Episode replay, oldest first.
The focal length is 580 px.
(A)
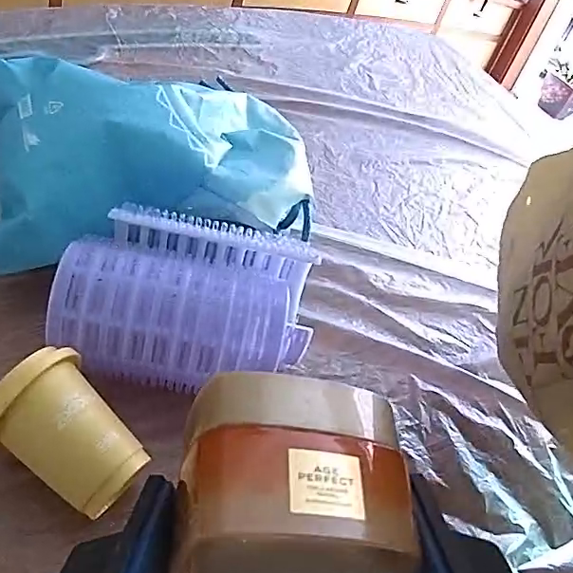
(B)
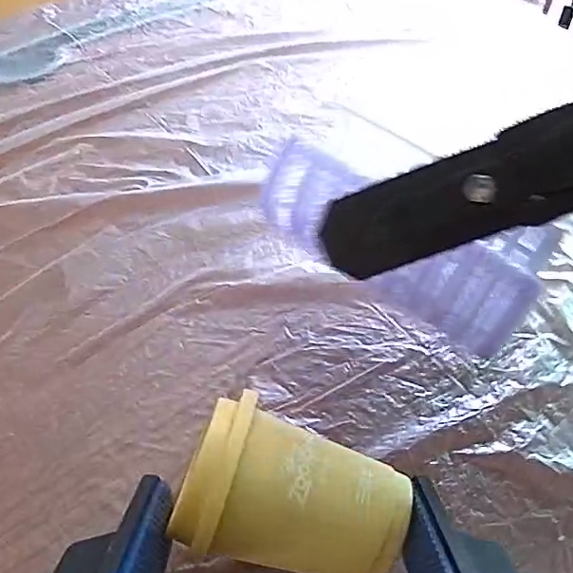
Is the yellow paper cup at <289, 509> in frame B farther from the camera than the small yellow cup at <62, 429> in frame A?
no

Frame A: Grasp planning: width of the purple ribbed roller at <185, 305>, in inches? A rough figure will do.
3 inches

